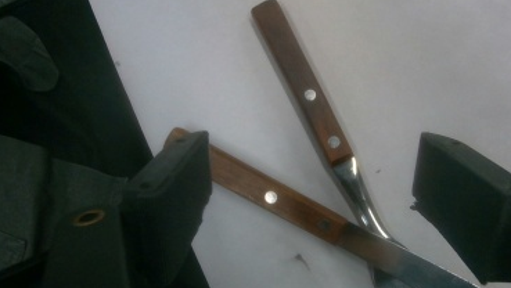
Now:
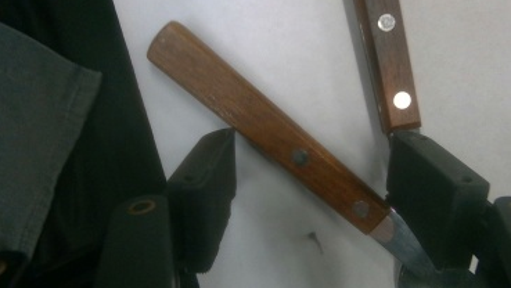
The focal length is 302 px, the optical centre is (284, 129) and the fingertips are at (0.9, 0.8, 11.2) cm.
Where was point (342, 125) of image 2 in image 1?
[302, 170]
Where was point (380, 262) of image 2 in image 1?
[357, 269]
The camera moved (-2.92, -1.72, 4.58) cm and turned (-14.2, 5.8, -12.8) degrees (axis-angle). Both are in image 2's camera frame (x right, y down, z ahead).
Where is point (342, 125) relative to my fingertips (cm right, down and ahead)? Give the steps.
In image 1: (302, 170)
Lens distortion: small
Without the rotation = (302, 170) rotated by (14.2, -5.8, 12.8) degrees = (270, 95)
Parallax in x = 270 − 342 = -72 px
Pixels from centre = 270 − 284 = -14 px
Depth = (focal length × move right − pixels from centre × move ahead) ÷ parallax = (302 × (-2.92) − (-14) × 4.58) ÷ (-72) = (-881.84 − (-64.12)) ÷ (-72) = -817.72 ÷ (-72) = 11.4 cm
Right of the camera = (x − centre x) × depth ÷ focal length = (342 − 284) × 11.4 ÷ 302 = 2.2 cm
Down from the camera = (y − centre y) × depth ÷ focal length = (125 − 129) × 11.4 ÷ 302 = -0.2 cm
From the fingertips = (right, down, depth) − fingertips = (2.2, -0.2, 11.4) − (0.9, 0.8, 11.2) = (1.3, -1.0, 0.2) cm
Would the fingertips close on that exact spot? yes
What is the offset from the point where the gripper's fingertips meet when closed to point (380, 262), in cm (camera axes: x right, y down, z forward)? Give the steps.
In image 1: (357, 269)
Lens distortion: small
Without the rotation = (357, 269) rotated by (14.2, -5.8, 12.8) degrees = (299, 193)
Parallax in x = 299 − 380 = -81 px
Pixels from centre = 299 − 284 = 15 px
Depth = (focal length × move right − pixels from centre × move ahead) ÷ parallax = (302 × (-2.92) − 15 × 4.58) ÷ (-81) = (-881.84 − 68.7) ÷ (-81) = -950.54 ÷ (-81) = 11.7 cm
Right of the camera = (x − centre x) × depth ÷ focal length = (380 − 284) × 11.7 ÷ 302 = 3.7 cm
Down from the camera = (y − centre y) × depth ÷ focal length = (262 − 129) × 11.7 ÷ 302 = 5.2 cm
From the fingertips = (right, down, depth) − fingertips = (3.7, 5.2, 11.7) − (0.9, 0.8, 11.2) = (2.8, 4.4, 0.5) cm
Would the fingertips close on that exact spot? no
